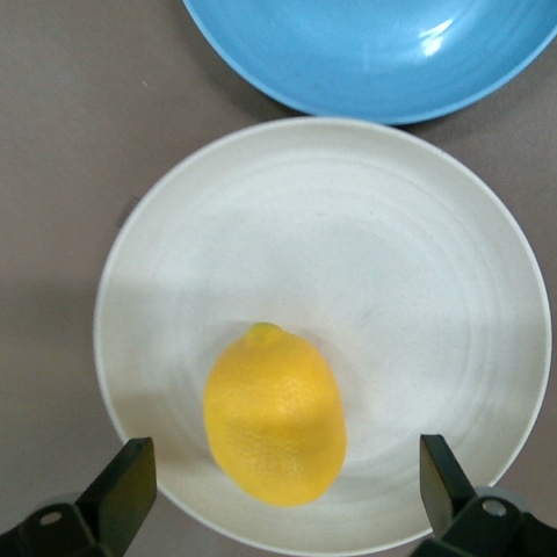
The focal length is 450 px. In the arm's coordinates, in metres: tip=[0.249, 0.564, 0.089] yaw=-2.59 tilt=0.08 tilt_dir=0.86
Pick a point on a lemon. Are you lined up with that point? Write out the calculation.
Lemon: pixel (276, 416)
Going straight down, the gripper lands at: (294, 420)
Gap right in the picture ~ -0.007 m
Gap up in the picture ~ 0.002 m
Picture right, in the arm's axes = (cos(yaw), sin(yaw)) = (cos(-2.59), sin(-2.59)) = (-0.852, -0.524)
Picture up, in the arm's axes = (-sin(yaw), cos(yaw)) = (0.524, -0.852)
Move = gap right * picture right + gap up * picture up = -0.007 * (-0.852, -0.524) + 0.002 * (0.524, -0.852) = (0.007, 0.002) m
Target = tip + move = (0.249, 0.564) + (0.007, 0.002) = (0.256, 0.566) m
Distance to move = sqrt(0.007**2 + 0.002**2) = 0.007 m
Lined up (within 0.02 m)? 0.007 < 0.02, so yes
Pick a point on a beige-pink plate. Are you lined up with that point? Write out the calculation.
Beige-pink plate: pixel (407, 279)
Going straight down, the gripper lands at: (294, 420)
Gap right in the picture ~ 0.052 m
Gap up in the picture ~ 0.050 m
Picture right, in the arm's axes = (cos(yaw), sin(yaw)) = (cos(-2.59), sin(-2.59)) = (-0.852, -0.524)
Picture up, in the arm's axes = (-sin(yaw), cos(yaw)) = (0.524, -0.852)
Move = gap right * picture right + gap up * picture up = 0.052 * (-0.852, -0.524) + 0.050 * (0.524, -0.852) = (-0.018, -0.070) m
Target = tip + move = (0.249, 0.564) + (-0.018, -0.070) = (0.231, 0.494) m
Distance to move = sqrt((-0.018)**2 + (-0.070)**2) = 0.072 m
Lined up (within 0.02 m)? 0.072 >= 0.02, so no
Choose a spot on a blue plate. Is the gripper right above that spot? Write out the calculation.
Blue plate: pixel (385, 58)
Going straight down, the gripper lands at: (294, 420)
Gap right in the picture ~ 0.041 m
Gap up in the picture ~ 0.158 m
Picture right, in the arm's axes = (cos(yaw), sin(yaw)) = (cos(-2.59), sin(-2.59)) = (-0.852, -0.524)
Picture up, in the arm's axes = (-sin(yaw), cos(yaw)) = (0.524, -0.852)
Move = gap right * picture right + gap up * picture up = 0.041 * (-0.852, -0.524) + 0.158 * (0.524, -0.852) = (0.048, -0.156) m
Target = tip + move = (0.249, 0.564) + (0.048, -0.156) = (0.297, 0.408) m
Distance to move = sqrt(0.048**2 + (-0.156)**2) = 0.163 m
Lined up (within 0.02 m)? 0.163 >= 0.02, so no
